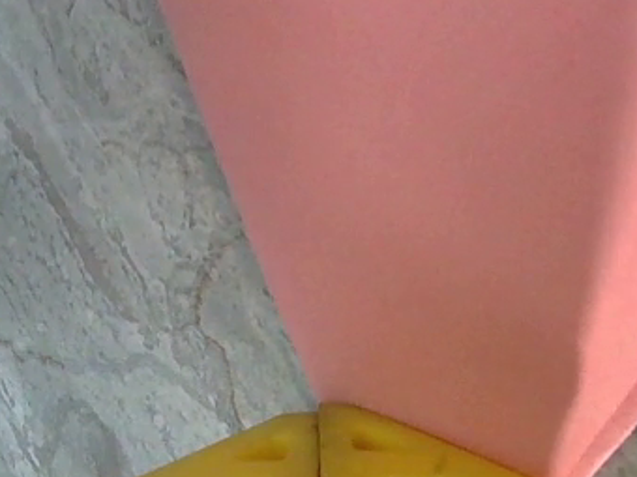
Operator: what depth is the sheet at (516, 75) at
Robot: approx. 2.6 inches
Operator: The point at (529, 289) — depth?
Robot: approx. 2.9 inches
Operator: From the camera, how far is the point at (474, 431)?
Robot: approx. 3.2 inches
Operator: Tell me the distance from the camera to the point at (364, 126).
Robot: approx. 3.1 inches
Operator: Work out how far the point at (203, 34) is from the camera's viewpoint.
Robot: approx. 3.7 inches
Operator: How far is the point at (636, 296) from me, looking through this camera?
Robot: approx. 2.6 inches
